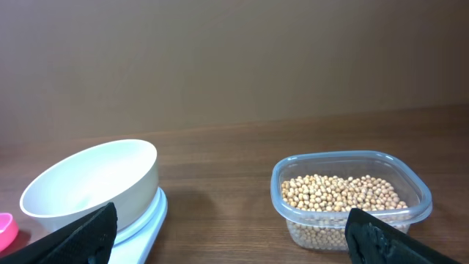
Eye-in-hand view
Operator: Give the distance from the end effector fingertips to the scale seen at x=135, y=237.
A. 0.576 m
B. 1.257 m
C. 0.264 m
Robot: C. 0.264 m
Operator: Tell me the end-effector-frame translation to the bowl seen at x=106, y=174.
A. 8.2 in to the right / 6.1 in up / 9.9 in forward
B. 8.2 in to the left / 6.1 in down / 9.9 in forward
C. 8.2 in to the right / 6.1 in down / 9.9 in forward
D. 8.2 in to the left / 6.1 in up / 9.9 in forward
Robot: B. 8.2 in to the left / 6.1 in down / 9.9 in forward
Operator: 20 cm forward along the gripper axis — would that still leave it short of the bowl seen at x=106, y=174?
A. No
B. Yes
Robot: B. Yes
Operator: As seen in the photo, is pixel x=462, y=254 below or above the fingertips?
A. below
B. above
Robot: A. below
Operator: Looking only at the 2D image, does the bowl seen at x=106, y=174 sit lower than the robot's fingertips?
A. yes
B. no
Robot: B. no
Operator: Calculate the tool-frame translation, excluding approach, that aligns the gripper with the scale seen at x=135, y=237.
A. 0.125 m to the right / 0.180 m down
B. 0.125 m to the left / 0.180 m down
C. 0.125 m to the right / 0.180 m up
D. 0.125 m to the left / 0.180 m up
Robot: B. 0.125 m to the left / 0.180 m down
